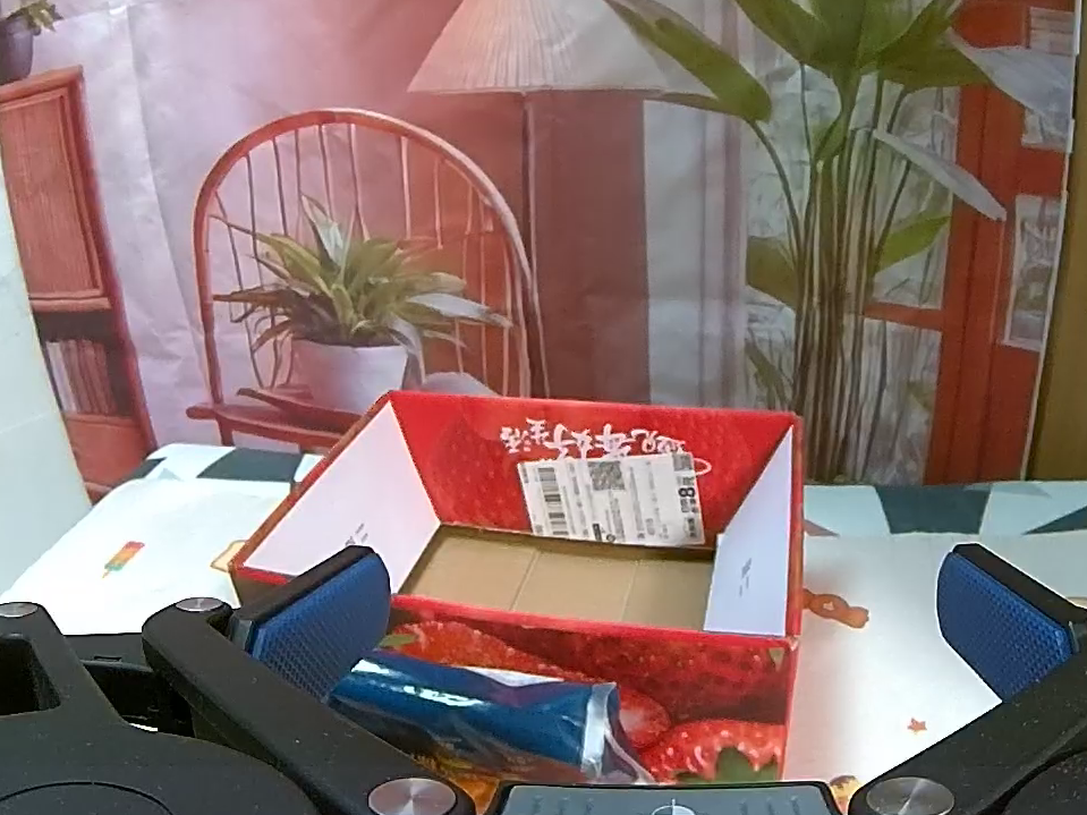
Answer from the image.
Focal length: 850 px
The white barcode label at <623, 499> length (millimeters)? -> 129 mm
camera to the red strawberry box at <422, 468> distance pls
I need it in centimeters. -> 63.0 cm
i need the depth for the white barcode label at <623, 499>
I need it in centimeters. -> 60.8 cm
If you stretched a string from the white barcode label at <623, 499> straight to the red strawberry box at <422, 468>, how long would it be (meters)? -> 0.159 m
